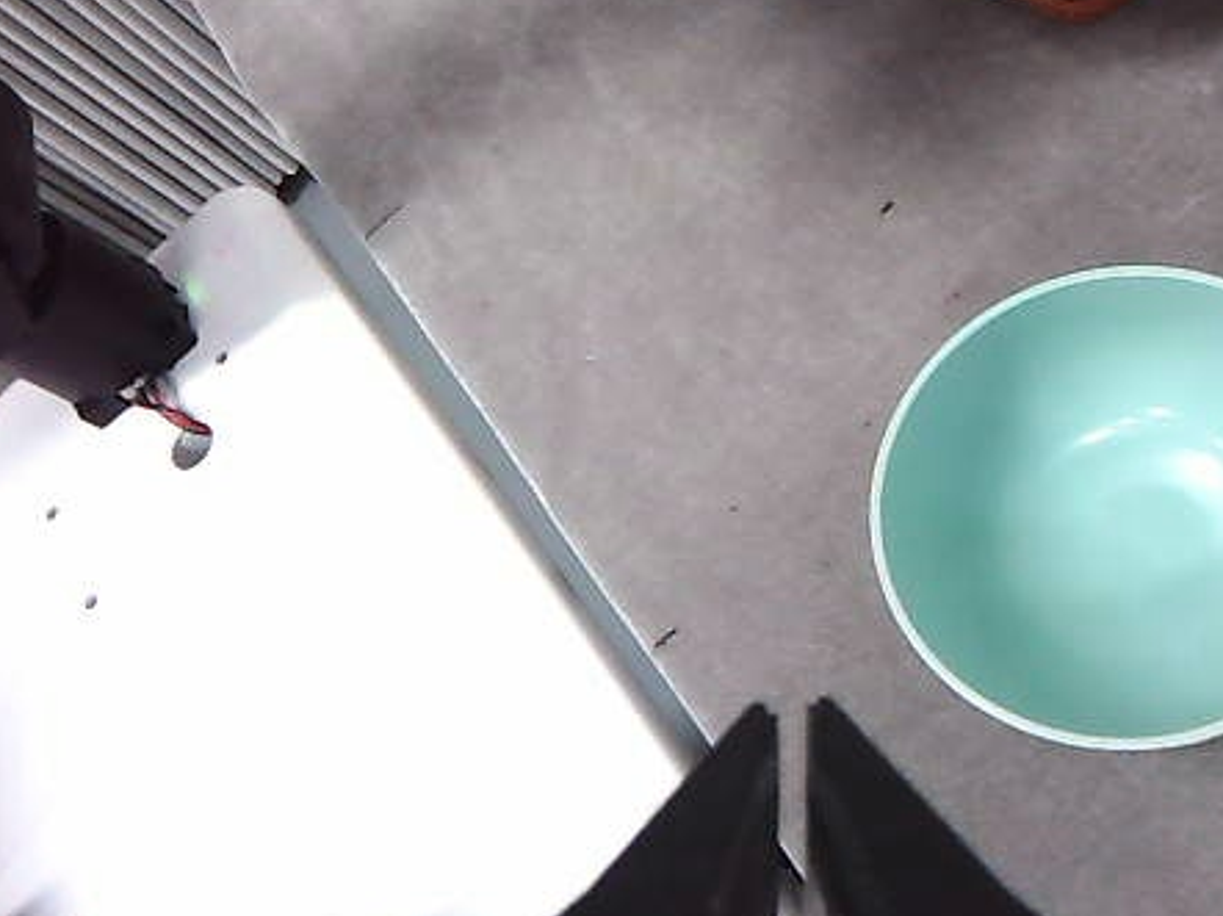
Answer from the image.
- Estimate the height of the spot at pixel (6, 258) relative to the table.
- About 0.096 metres
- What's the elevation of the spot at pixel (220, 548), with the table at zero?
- About 0.000 metres
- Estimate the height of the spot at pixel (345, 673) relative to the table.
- About 0.000 metres
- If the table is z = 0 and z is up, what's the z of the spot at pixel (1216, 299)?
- About 0.052 metres
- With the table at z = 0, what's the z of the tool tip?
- About 0.225 metres
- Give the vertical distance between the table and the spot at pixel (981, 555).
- About 0.017 metres
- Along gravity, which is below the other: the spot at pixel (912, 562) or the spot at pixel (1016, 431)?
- The spot at pixel (1016, 431)
